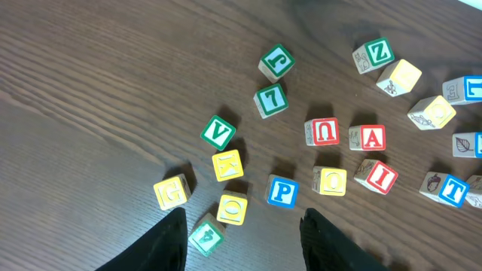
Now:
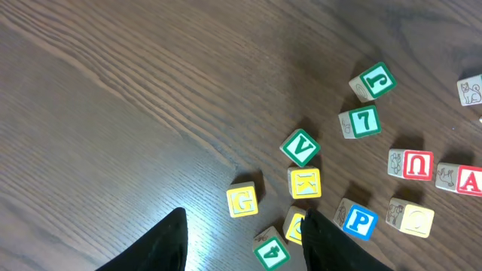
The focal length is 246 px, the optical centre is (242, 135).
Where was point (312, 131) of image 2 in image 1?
[230, 116]
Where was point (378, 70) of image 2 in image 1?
[277, 51]
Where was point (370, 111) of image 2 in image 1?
[276, 88]
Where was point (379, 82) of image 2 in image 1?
[279, 62]
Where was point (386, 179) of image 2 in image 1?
[306, 150]
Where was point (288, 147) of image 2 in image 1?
[206, 134]
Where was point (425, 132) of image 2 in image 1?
[333, 102]
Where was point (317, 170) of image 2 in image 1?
[236, 151]
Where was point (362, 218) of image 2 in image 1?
[284, 189]
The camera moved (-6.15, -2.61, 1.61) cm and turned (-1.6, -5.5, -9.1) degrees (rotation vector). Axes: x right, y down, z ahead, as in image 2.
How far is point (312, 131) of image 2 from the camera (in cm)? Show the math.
Match in image 1: (230, 116)
Lens distortion: small
Without the rotation = (230, 116) rotated by (1.6, 5.5, 9.1) degrees = (257, 109)
Shift in x = 257 - 312 = -55 px
Pixels from centre = 257 - 242 = 15 px
Depth = (focal length * move right - pixels from centre * move ahead) / shift = (246 * (-6.15) - 15 * 1.61) / (-55) = (-1512.9 - 24.15) / (-55) = -1537.05 / (-55) = 27.9 cm
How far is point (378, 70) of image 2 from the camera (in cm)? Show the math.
Match in image 1: (277, 51)
Lens distortion: small
Without the rotation = (277, 51) rotated by (1.6, 5.5, 9.1) degrees = (316, 50)
Shift in x = 316 - 378 = -62 px
Pixels from centre = 316 - 242 = 74 px
Depth = (focal length * move right - pixels from centre * move ahead) / shift = (246 * (-6.15) - 74 * 1.61) / (-62) = (-1512.9 - 119.14) / (-62) = -1632.04 / (-62) = 26.3 cm
